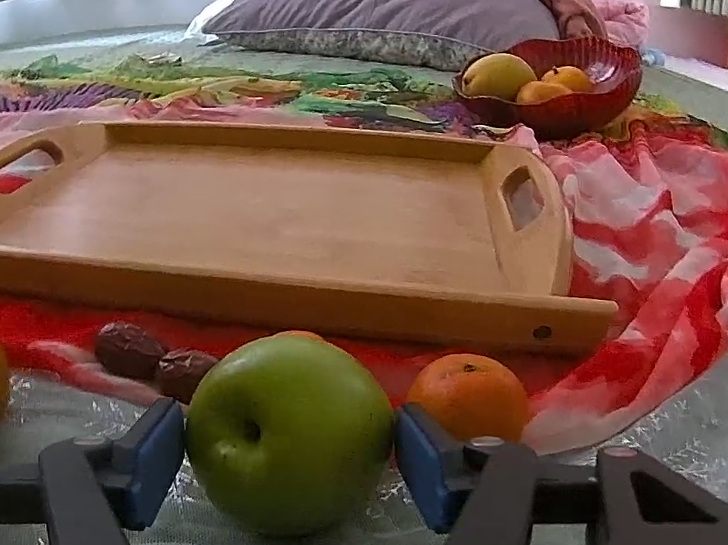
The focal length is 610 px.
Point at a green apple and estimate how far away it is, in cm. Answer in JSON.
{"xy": [289, 435], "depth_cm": 12.6}
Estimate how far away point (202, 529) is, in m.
0.168
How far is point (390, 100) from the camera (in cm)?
65.1
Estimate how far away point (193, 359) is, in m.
0.223
